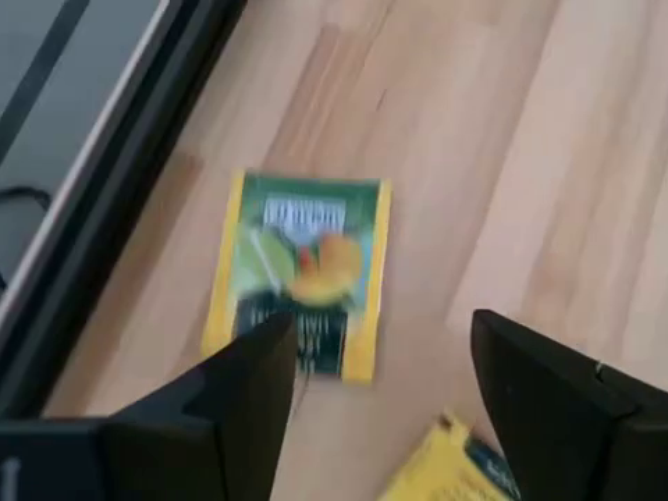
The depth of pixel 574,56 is 17.8cm.
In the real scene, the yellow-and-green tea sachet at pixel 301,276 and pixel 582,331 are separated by 10.4cm, point to point.
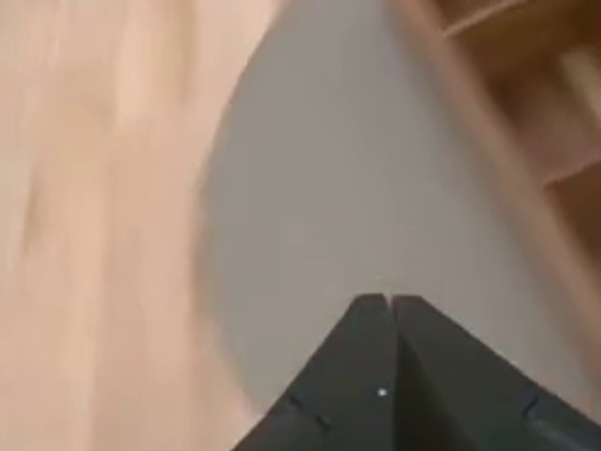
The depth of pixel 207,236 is 34.8cm.
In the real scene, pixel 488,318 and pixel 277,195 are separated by 11.0cm, point to point.
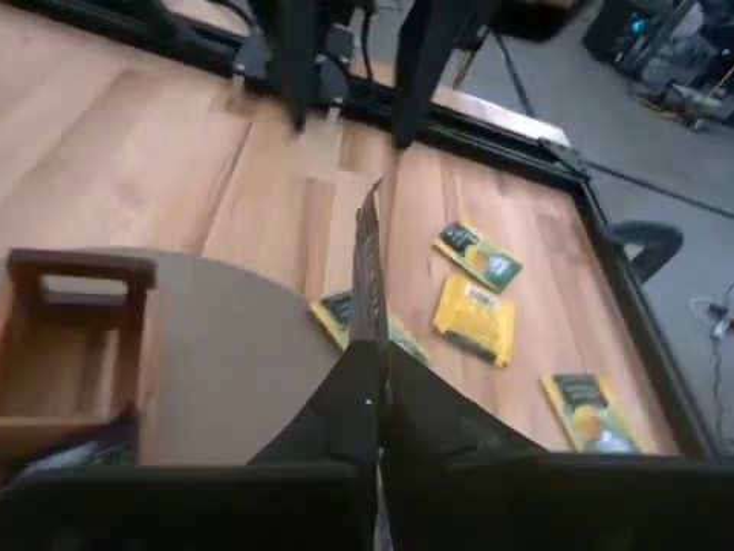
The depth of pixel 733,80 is 400.9cm.
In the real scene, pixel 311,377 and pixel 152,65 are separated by 38.1cm, point to point.
